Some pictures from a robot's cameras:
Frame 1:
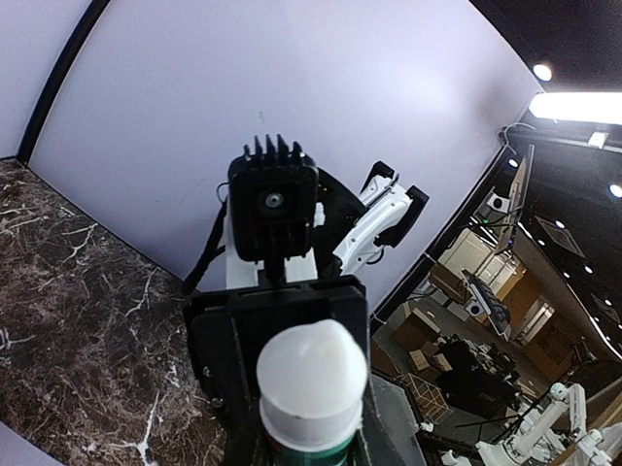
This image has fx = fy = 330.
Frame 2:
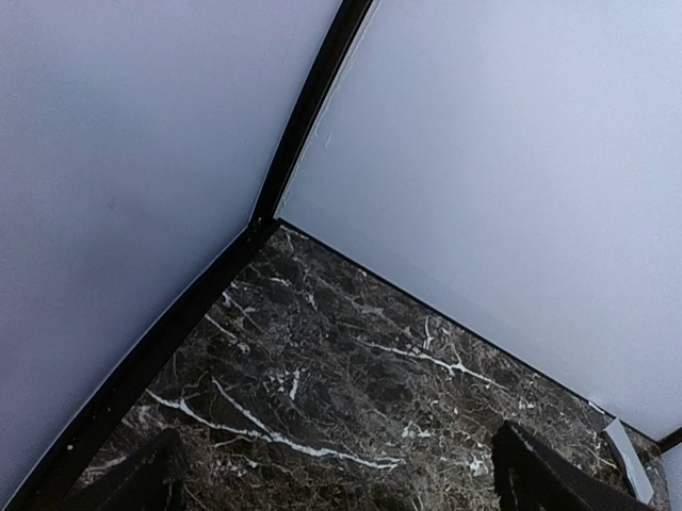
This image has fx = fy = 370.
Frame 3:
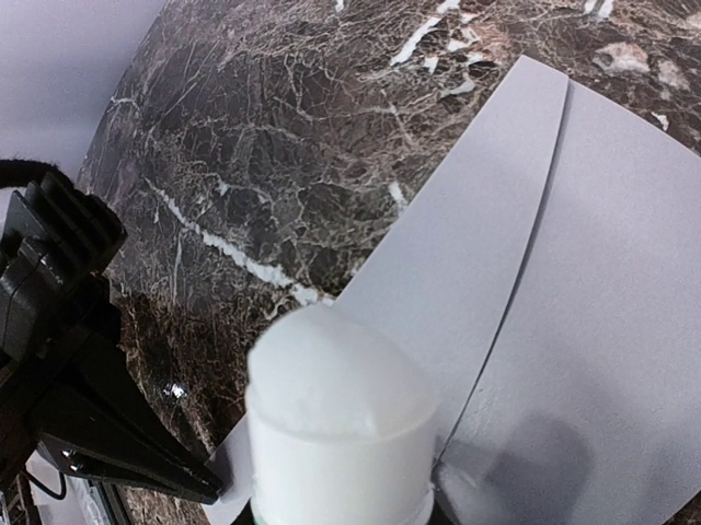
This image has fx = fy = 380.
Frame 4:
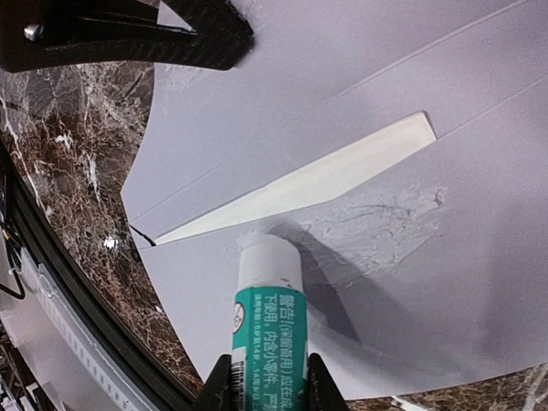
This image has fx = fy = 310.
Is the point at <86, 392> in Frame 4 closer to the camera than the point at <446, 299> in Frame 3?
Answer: nope
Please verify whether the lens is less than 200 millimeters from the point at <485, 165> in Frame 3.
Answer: yep
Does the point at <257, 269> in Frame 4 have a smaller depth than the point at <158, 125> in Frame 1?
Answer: yep
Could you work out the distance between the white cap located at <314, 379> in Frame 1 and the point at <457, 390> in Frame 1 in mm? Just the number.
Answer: 3683
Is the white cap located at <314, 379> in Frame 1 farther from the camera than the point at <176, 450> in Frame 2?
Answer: nope
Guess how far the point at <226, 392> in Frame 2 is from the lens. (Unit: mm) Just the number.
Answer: 353
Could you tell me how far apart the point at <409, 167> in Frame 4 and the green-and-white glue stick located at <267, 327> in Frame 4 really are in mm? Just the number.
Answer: 62
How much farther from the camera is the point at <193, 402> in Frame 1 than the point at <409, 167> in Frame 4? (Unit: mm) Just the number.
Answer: 356
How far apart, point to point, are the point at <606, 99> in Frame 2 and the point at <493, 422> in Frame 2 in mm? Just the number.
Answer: 489
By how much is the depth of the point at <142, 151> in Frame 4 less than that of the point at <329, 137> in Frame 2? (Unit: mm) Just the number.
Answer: 386
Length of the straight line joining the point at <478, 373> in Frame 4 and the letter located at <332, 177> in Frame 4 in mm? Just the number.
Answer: 91
